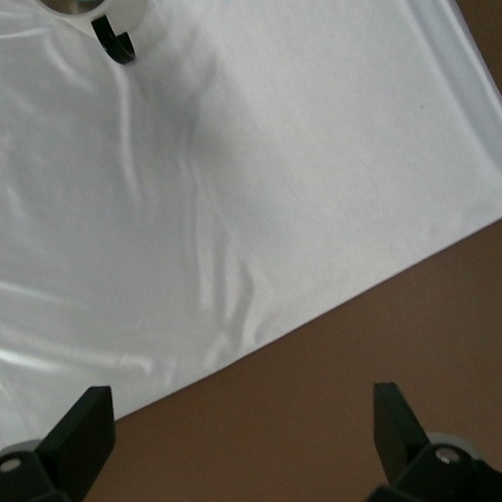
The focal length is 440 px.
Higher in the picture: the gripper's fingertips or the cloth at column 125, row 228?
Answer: The cloth at column 125, row 228.
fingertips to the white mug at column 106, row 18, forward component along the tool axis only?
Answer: 27.7 centimeters.
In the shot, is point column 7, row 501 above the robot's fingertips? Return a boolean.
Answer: False.
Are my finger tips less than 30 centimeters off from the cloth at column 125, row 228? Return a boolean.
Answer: False
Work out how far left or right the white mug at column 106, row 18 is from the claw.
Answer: Left by 14.3 centimeters.
